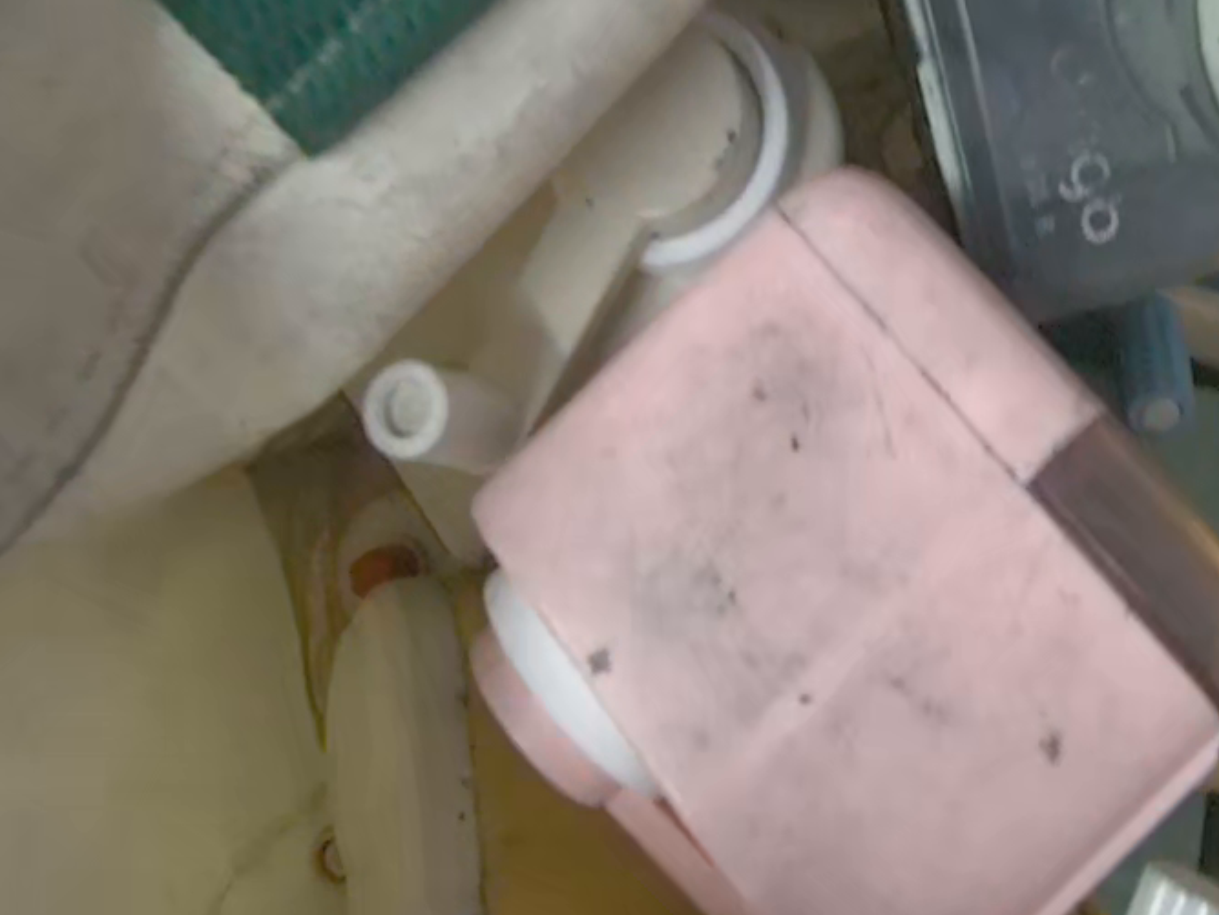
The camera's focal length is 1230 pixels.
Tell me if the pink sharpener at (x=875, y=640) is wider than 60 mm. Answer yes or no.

yes

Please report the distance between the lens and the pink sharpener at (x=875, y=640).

138 mm

